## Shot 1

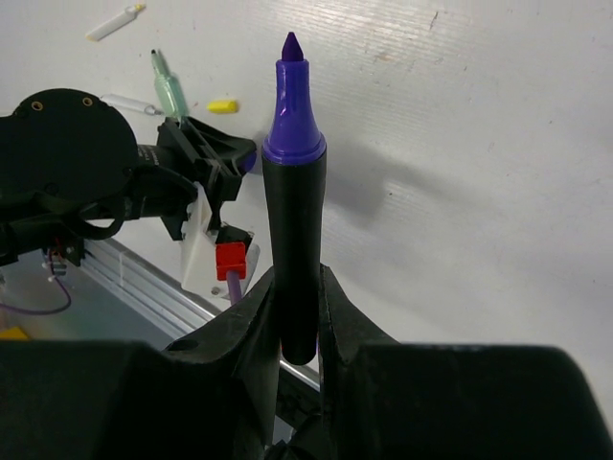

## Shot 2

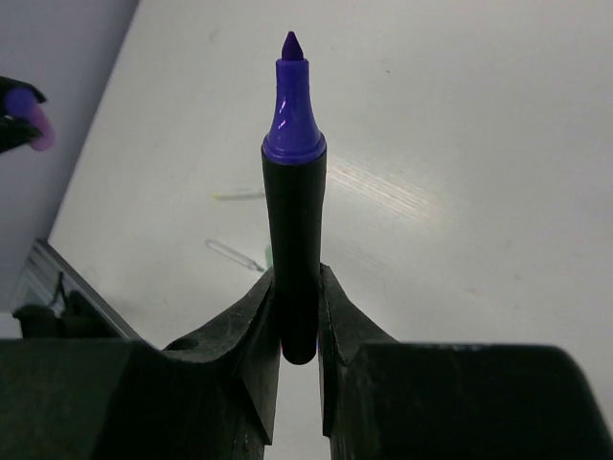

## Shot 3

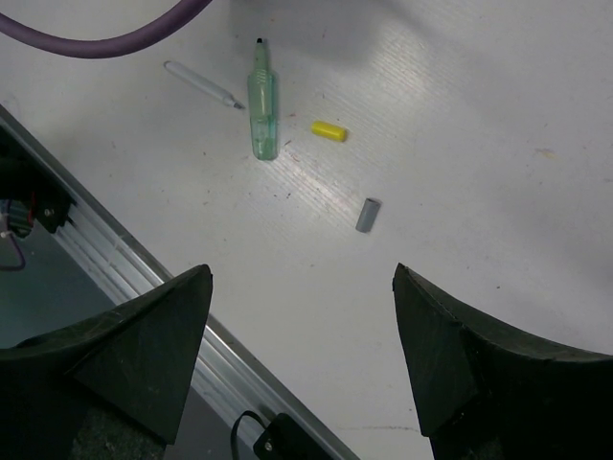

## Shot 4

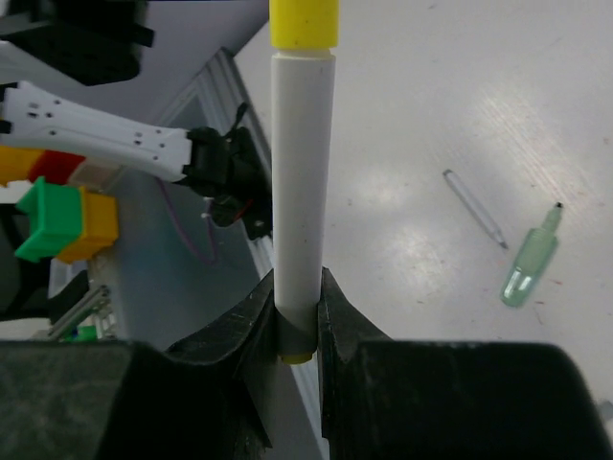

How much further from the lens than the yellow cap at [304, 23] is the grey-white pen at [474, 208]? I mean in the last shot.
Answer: 0.356 m
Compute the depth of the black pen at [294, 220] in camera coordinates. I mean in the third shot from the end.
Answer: 0.098 m
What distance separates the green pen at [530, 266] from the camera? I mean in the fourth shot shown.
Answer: 0.383 m
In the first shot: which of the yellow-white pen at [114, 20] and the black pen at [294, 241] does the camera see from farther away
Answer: the yellow-white pen
